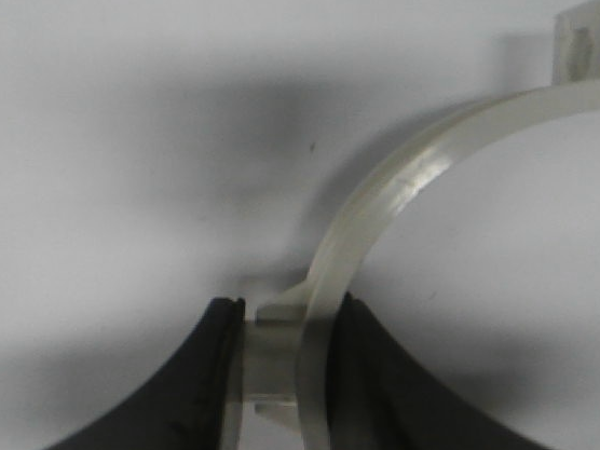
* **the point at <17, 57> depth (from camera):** 0.128m
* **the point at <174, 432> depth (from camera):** 0.068m
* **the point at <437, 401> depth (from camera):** 0.080m
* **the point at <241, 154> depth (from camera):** 0.139m
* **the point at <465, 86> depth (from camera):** 0.143m
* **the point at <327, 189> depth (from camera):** 0.142m
